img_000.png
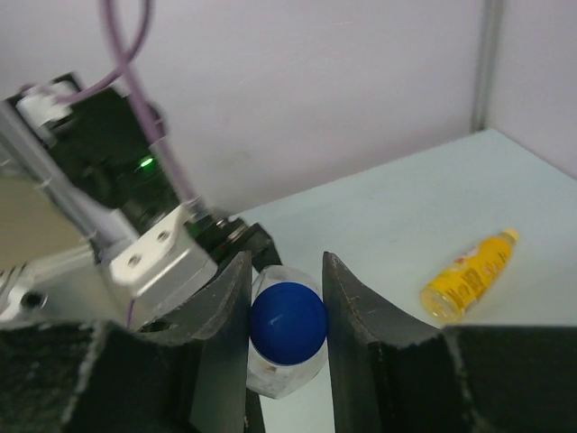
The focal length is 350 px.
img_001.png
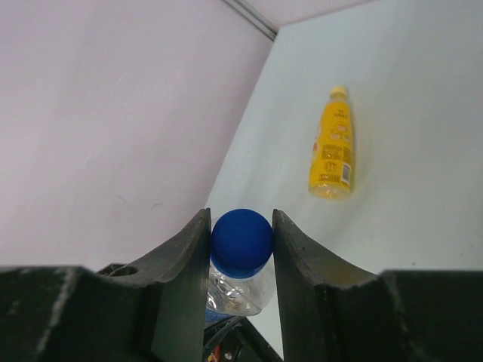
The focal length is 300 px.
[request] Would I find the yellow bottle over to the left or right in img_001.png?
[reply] Right.
